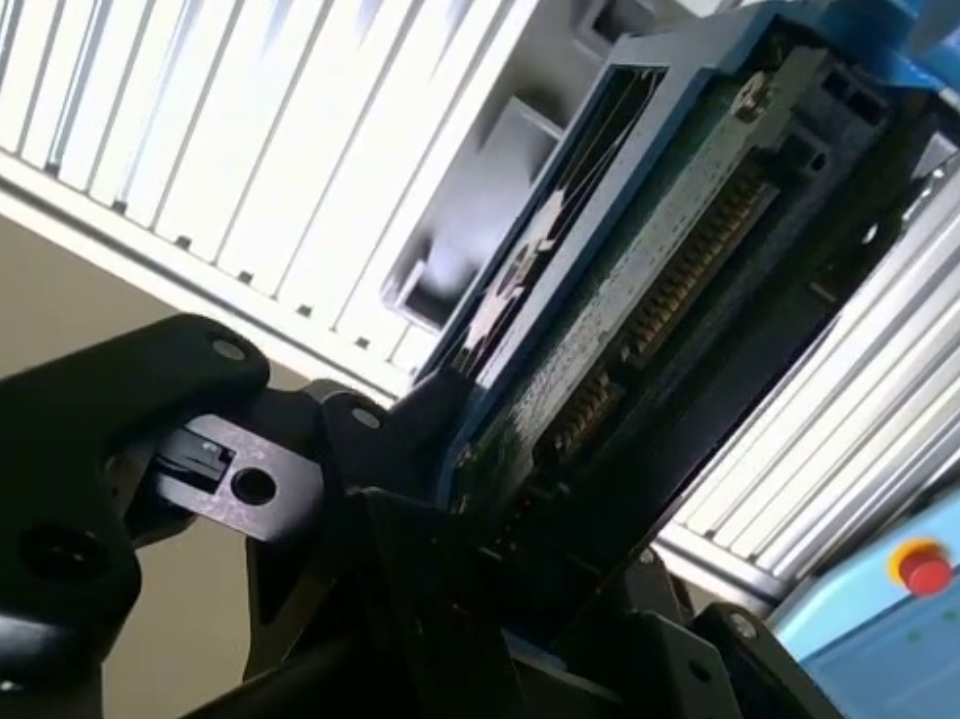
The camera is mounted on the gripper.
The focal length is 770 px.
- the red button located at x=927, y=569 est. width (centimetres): 3
